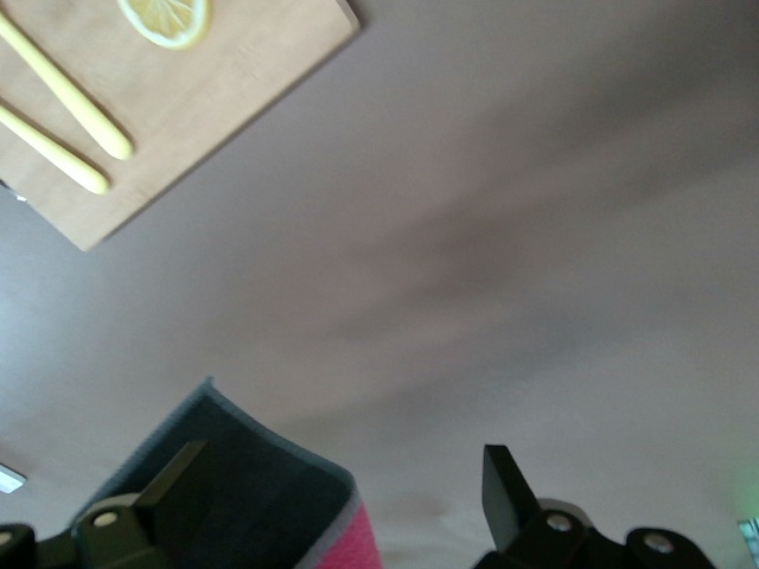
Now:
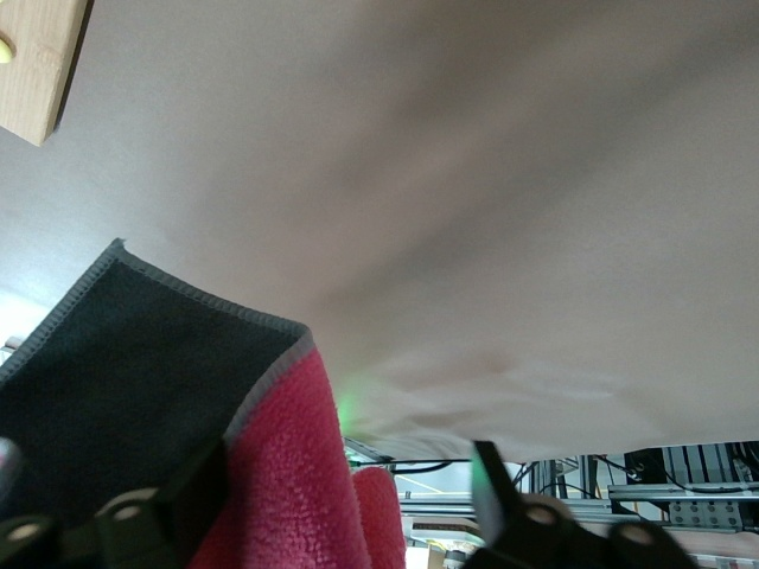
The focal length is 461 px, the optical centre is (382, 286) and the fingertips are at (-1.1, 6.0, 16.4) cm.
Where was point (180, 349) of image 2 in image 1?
[243, 477]
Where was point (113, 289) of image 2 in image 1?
[198, 418]
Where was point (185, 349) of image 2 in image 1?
[247, 477]
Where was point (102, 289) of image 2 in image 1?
[191, 418]
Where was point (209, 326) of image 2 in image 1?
[267, 459]
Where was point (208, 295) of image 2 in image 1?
[268, 431]
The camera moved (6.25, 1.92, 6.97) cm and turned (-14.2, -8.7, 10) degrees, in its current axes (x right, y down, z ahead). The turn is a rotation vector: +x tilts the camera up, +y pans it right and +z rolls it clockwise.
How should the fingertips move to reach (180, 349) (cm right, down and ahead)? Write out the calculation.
In image 1: (243, 477)
Lens distortion: small
Without the rotation = (243, 477) rotated by (14.2, 8.7, -10) degrees = (346, 363)
Parallax in x = 346 - 180 = 166 px
Pixels from centre = 346 - 382 = -36 px
Depth = (focal length × move right - pixels from centre × move ahead) / parallax = (461 × 6.25 - (-36) × 6.97) / 166 = (2881.25 - (-250.92)) / 166 = 3132.17 / 166 = 18.9 cm
Right of the camera = (x - centre x) × depth / focal length = (180 - 382) × 18.9 / 461 = -8.3 cm
Down from the camera = (y - centre y) × depth / focal length = (349 - 286) × 18.9 / 461 = 2.6 cm
From the fingertips = (right, down, depth) - fingertips = (-8.3, 2.6, 18.9) - (-1.1, 6.0, 16.4) = (-7.2, -3.4, 2.5) cm
Between the fingers? no
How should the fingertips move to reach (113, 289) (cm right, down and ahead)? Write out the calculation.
In image 1: (198, 418)
Lens distortion: small
Without the rotation = (198, 418) rotated by (14.2, 8.7, -10) degrees = (295, 319)
Parallax in x = 295 - 113 = 182 px
Pixels from centre = 295 - 382 = -87 px
Depth = (focal length × move right - pixels from centre × move ahead) / parallax = (461 × 6.25 - (-87) × 6.97) / 182 = (2881.25 - (-606.39)) / 182 = 3487.64 / 182 = 19.2 cm
Right of the camera = (x - centre x) × depth / focal length = (113 - 382) × 19.2 / 461 = -11.2 cm
Down from the camera = (y - centre y) × depth / focal length = (289 - 286) × 19.2 / 461 = 0.1 cm
From the fingertips = (right, down, depth) - fingertips = (-11.2, 0.1, 19.2) - (-1.1, 6.0, 16.4) = (-10.1, -5.9, 2.8) cm
Between the fingers? no
